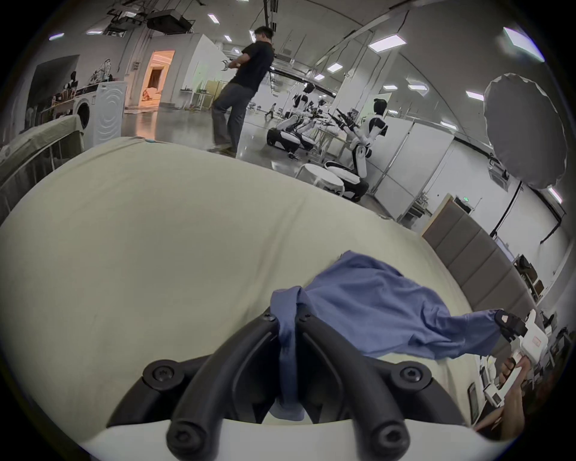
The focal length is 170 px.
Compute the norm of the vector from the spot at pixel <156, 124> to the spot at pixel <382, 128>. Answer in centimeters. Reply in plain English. The Euclidean distance from the spot at pixel <156, 124> to the spot at pixel <382, 128> measures 421.0 centimeters.
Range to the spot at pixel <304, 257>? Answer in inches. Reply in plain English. The spot at pixel <304, 257> lies at roughly 14.2 inches from the camera.
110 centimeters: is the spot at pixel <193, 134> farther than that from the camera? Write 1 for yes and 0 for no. 1
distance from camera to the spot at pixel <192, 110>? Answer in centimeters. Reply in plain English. The spot at pixel <192, 110> is at a depth of 458.1 centimeters.
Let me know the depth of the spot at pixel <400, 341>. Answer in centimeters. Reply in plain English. The depth of the spot at pixel <400, 341> is 20.6 centimeters.
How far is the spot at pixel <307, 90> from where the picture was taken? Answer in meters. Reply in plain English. From the viewpoint of this photo, the spot at pixel <307, 90> is 2.600 meters away.
